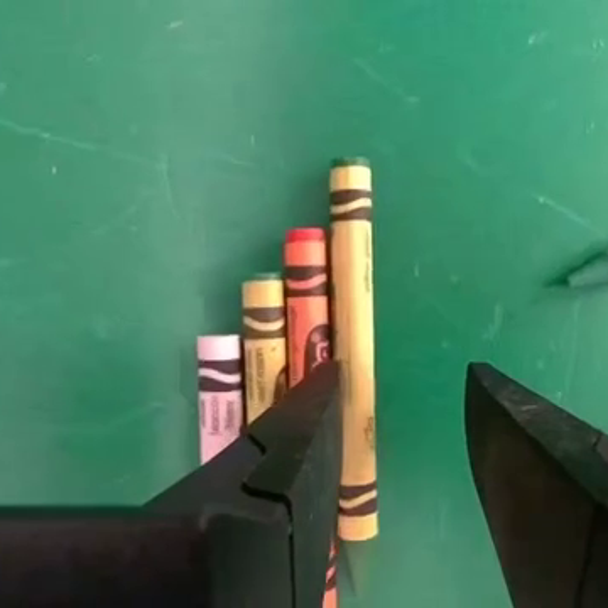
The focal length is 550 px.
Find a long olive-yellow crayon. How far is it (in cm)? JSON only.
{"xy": [353, 321], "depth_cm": 11.2}
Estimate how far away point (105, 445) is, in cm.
11.3
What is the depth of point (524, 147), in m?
0.125
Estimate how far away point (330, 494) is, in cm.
8.2
